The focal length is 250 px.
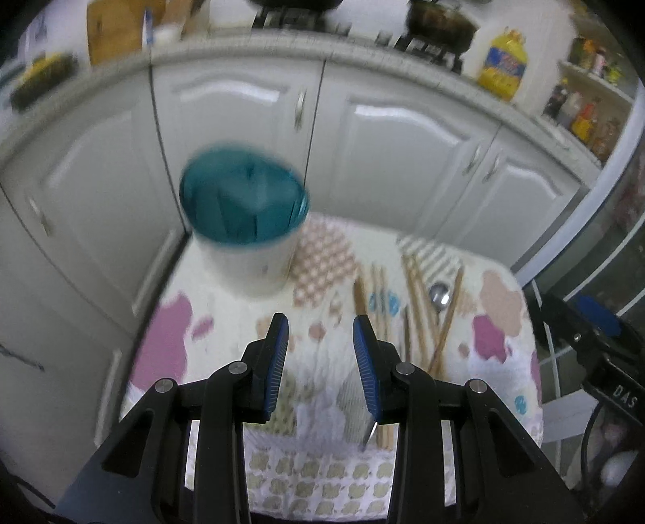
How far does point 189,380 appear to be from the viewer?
0.218m

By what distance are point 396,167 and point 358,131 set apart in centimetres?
13.8

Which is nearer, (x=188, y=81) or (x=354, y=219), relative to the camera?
(x=188, y=81)

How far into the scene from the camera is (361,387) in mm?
244

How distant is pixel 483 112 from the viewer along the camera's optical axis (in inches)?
15.96

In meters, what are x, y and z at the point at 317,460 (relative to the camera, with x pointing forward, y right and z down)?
(0.190, -0.002, 0.196)

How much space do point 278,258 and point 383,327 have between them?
15.5cm

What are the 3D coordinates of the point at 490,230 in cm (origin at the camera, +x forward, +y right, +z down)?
(69.8, 58.5, -11.2)

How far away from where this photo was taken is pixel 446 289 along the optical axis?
0.320 meters

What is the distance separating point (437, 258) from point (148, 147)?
2.476ft

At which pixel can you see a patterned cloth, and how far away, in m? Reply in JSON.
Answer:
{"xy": [226, 319], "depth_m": 0.269}

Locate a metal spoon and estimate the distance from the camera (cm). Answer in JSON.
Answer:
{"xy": [440, 294], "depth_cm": 31.8}

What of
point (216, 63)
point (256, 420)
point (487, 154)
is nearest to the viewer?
point (256, 420)

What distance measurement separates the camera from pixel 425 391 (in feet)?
0.213

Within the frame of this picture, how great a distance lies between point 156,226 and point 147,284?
19.0 centimetres

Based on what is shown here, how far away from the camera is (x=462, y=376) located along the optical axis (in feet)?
0.857

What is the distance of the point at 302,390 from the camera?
23.4 cm

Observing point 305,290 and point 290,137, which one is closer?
point 305,290

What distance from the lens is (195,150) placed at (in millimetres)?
595
